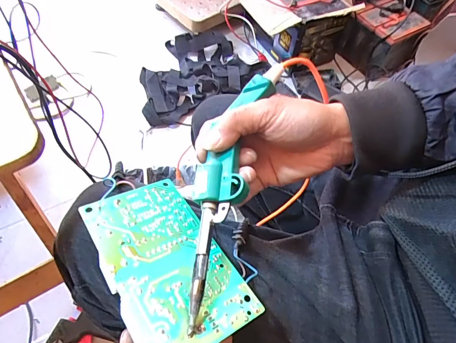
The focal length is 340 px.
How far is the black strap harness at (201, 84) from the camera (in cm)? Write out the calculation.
Endpoints: (144, 117), (247, 64)
Physical size: about 37.2 cm
Apparent size = sqrt((247 - 144)^2 + (117 - 64)^2) = 116 px
Distance from the camera = focal length * physical size / apparent size = 340 * 37.2 / 116 = 109.0 cm
